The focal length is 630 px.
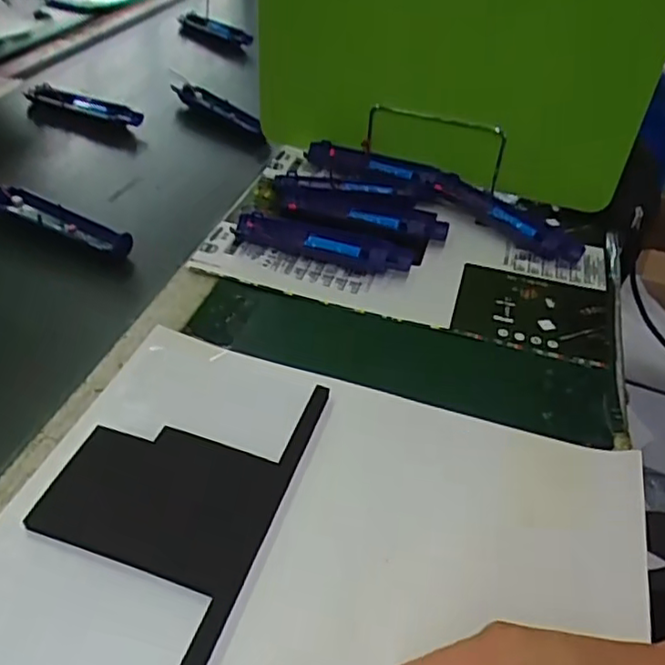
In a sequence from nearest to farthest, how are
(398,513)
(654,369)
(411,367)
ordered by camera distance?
1. (398,513)
2. (411,367)
3. (654,369)

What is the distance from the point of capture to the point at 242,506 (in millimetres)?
455

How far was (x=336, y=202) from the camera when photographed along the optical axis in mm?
650

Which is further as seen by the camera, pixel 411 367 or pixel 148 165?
pixel 148 165

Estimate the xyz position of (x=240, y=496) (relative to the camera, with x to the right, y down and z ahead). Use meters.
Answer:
(-0.066, 0.118, 0.452)

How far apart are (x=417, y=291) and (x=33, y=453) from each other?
335 millimetres

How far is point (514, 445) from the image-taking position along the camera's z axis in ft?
1.48

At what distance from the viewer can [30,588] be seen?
0.34 meters

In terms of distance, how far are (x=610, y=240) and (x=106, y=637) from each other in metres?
0.60

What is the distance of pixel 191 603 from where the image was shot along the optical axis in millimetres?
344

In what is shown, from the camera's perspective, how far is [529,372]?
1.658 ft

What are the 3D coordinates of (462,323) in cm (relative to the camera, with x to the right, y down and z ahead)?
(11.3, -0.8, 54.9)

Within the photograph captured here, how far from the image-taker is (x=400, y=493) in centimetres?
44.0

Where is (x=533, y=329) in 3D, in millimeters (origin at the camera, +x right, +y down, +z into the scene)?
(171, -3, 540)

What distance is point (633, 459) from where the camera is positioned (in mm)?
429

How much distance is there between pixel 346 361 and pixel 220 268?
16.4cm

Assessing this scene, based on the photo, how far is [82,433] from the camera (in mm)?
413

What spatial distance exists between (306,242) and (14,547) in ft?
1.15

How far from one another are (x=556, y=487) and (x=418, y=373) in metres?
0.12

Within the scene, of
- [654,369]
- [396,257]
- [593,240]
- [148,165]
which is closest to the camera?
[396,257]

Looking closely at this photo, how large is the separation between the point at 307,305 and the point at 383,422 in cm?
13.5

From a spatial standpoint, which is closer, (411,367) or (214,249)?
(411,367)
